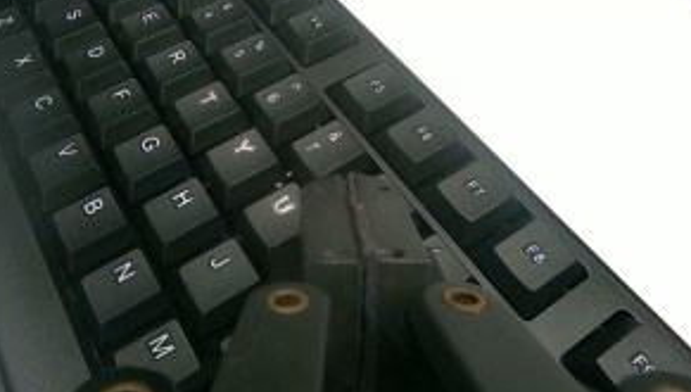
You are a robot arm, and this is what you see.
**Question:** The spot at pixel (186, 319) vs the spot at pixel (580, 217): is the first one nearer the camera?
**Answer:** yes

**Question:** Could you tell me how far apart the spot at pixel (618, 364) and the spot at pixel (464, 219) really are, in mm?
**Answer:** 40 millimeters

**Question:** Report the depth value at the spot at pixel (3, 119). I need it in mm.
**Answer:** 132 millimeters

**Question:** From where this photo was taken, how far away is the spot at pixel (618, 364), in mm?
**Answer:** 105 millimeters

**Question:** How far back from the lens is the spot at pixel (464, 219), in mm?
**Answer:** 119 millimeters

